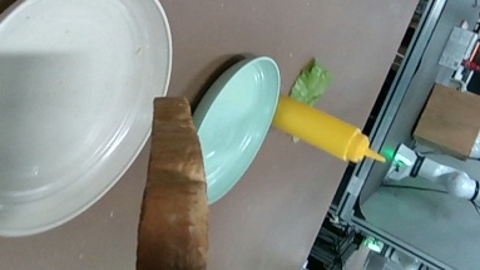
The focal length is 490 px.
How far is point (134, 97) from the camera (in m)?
0.420
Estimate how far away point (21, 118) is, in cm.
32.7
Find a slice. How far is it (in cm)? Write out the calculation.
Pixel: (173, 217)
Edges: (138, 224), (208, 227)
Apparent size = sqrt((208 - 138)^2 + (227 - 224)^2) = 70 px
Physical size ≈ 1.8 cm
Distance = focal length * physical size / apparent size = 490 * 1.8 / 70 = 12.6 cm
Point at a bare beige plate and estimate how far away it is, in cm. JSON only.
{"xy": [52, 103], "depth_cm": 34.5}
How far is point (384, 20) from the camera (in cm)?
114.5
